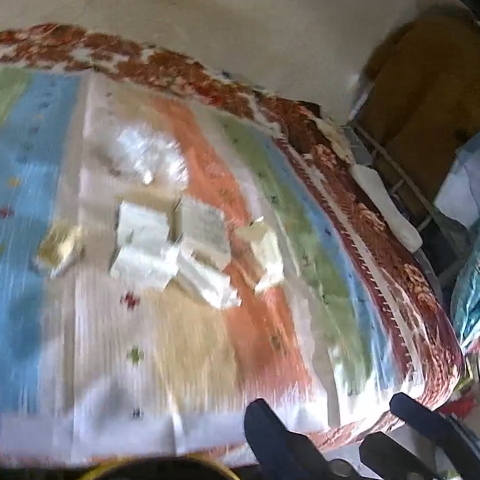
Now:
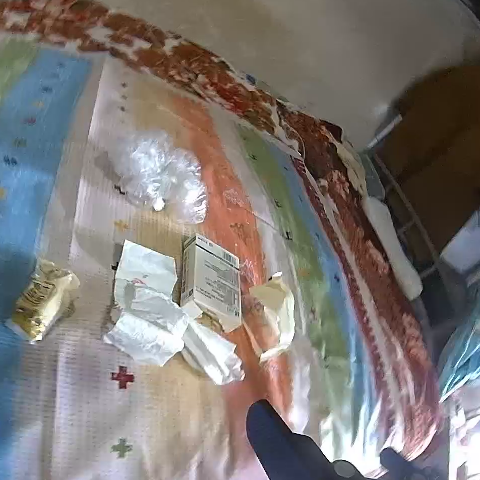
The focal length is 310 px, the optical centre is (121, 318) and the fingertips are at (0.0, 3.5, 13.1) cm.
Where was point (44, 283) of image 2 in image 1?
[59, 233]
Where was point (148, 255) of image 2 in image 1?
[143, 213]
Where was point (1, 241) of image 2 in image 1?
[22, 213]
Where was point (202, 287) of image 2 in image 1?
[191, 232]
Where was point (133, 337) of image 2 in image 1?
[134, 264]
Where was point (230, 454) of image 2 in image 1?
[238, 368]
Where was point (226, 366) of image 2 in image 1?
[222, 291]
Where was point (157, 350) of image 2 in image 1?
[156, 275]
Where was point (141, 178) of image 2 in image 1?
[129, 157]
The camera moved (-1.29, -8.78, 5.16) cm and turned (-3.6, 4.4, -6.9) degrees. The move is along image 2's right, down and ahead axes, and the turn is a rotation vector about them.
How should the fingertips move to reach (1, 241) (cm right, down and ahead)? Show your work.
Match in image 1: (22, 213)
Lens distortion: too large to triangulate
Depth by eye ≈ 27.3 cm
Right of the camera ≈ -11.3 cm
Down from the camera ≈ -7.3 cm
From the fingertips = (right, down, depth) − fingertips = (-11.3, -7.3, 27.3) − (0.0, 3.5, 13.1) = (-11.3, -10.8, 14.2) cm
Between the fingers? no
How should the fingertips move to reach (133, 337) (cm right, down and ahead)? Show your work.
Match in image 1: (134, 264)
Lens distortion: small
Without the rotation = (134, 264) rotated by (3.6, -4.4, 6.9) degrees = (118, 244)
Disparity in y = 244 − 337 = -93 px
Pixels from centre = 244 − 318 = -74 px
Depth = (focal length × move down − pixels from centre × move ahead) / disparity = (310 × (-8.78) − (-74) × 5.16) / (-93) = (-2721.8 − (-381.84)) / (-93) = -2339.96 / (-93) = 25.2 cm
Right of the camera = (x − centre x) × depth / focal length = (133 − 121) × 25.2 / 310 = 1.0 cm
Down from the camera = (y − centre y) × depth / focal length = (337 − 318) × 25.2 / 310 = 1.5 cm
From the fingertips = (right, down, depth) − fingertips = (1.0, 1.5, 25.2) − (0.0, 3.5, 13.1) = (1.0, -2.0, 12.1) cm
Between the fingers? no
